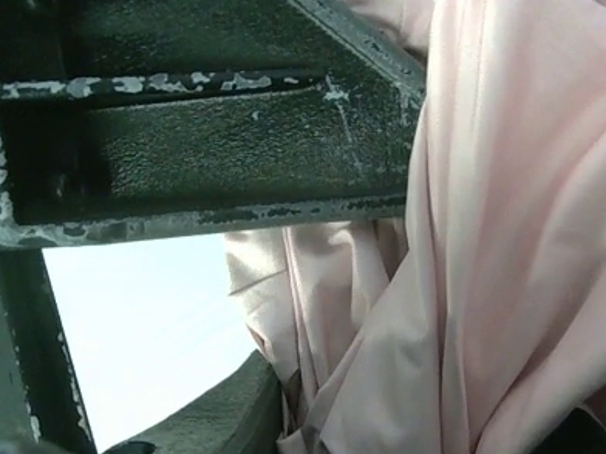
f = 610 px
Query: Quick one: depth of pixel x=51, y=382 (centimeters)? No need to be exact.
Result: 28
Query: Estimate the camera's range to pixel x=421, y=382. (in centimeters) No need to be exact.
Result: 9
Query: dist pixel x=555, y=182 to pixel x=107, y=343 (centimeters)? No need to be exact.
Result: 22
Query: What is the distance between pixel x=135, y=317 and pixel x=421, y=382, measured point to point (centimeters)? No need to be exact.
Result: 19
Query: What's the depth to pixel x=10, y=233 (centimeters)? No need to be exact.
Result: 10
